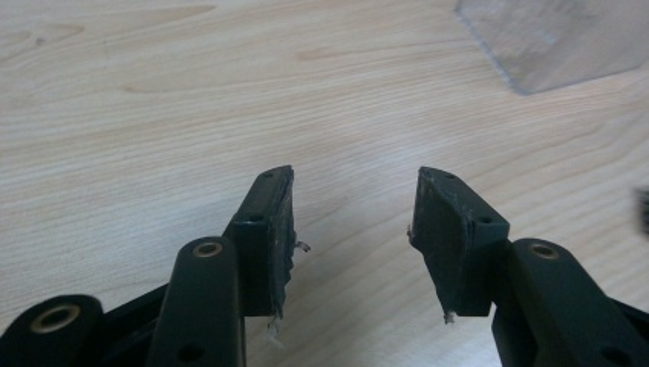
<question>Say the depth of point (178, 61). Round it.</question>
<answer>18 centimeters</answer>
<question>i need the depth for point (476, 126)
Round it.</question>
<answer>18 centimeters</answer>
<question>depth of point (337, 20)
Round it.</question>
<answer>20 centimeters</answer>
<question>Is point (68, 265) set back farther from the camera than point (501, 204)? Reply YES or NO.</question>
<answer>NO</answer>
